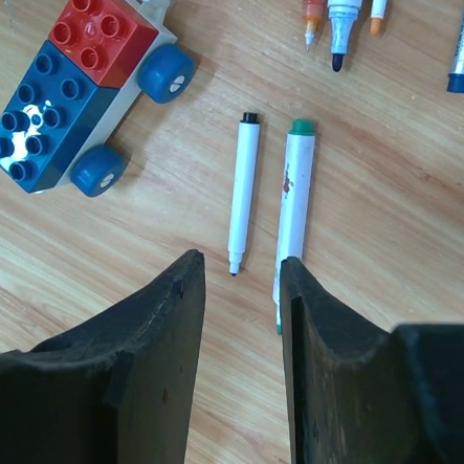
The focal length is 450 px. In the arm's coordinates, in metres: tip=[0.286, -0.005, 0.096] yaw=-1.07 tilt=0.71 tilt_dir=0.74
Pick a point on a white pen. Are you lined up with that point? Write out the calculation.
White pen: pixel (248, 128)
Spot straight below the gripper: (279, 218)
Gap right in the picture ≈ -0.015 m
Gap up in the picture ≈ 0.044 m
Picture right, in the arm's axes = (cos(yaw), sin(yaw)) = (cos(-1.07), sin(-1.07)) = (0.480, -0.877)
Picture up, in the arm's axes = (-sin(yaw), cos(yaw)) = (0.877, 0.480)
Move = gap right · picture right + gap up · picture up = -0.015 · (0.480, -0.877) + 0.044 · (0.877, 0.480) = (0.031, 0.034) m
Target = tip + move = (0.286, -0.005) + (0.031, 0.034) = (0.317, 0.029) m
Distance to move = √(0.031² + 0.034²) = 0.046 m
Lined up (within 0.02 m)? 0.046 ≥ 0.02, so no
